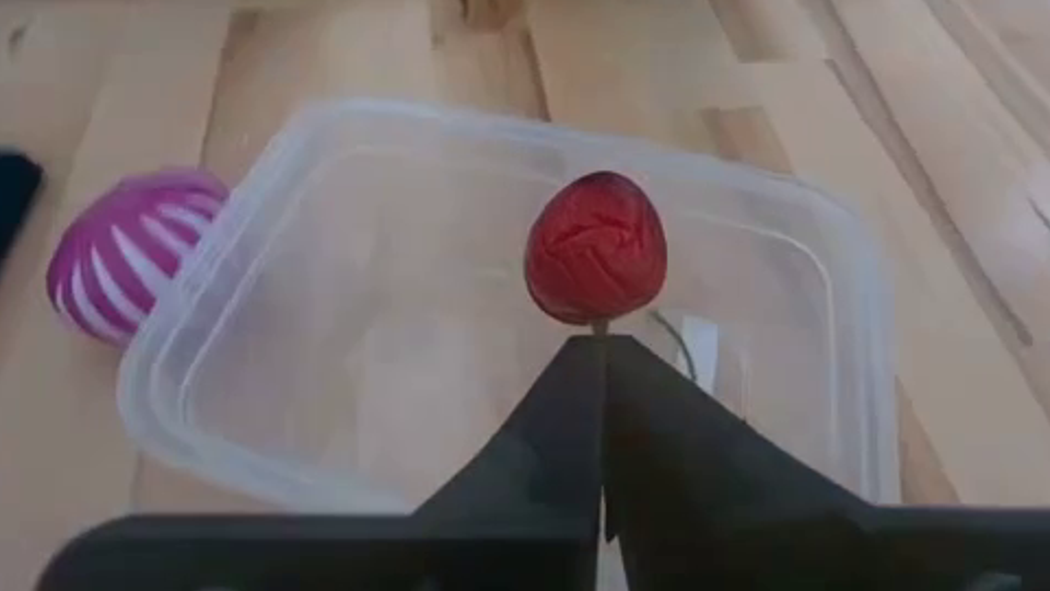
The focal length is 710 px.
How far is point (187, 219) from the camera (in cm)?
19.8
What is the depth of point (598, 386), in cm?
8.5
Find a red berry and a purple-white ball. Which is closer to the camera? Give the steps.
Red berry: at (596, 246), depth ≈ 13.6 cm
Purple-white ball: at (130, 239), depth ≈ 19.3 cm
Depths: 13.6 < 19.3
Answer: red berry
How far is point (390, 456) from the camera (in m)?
0.203
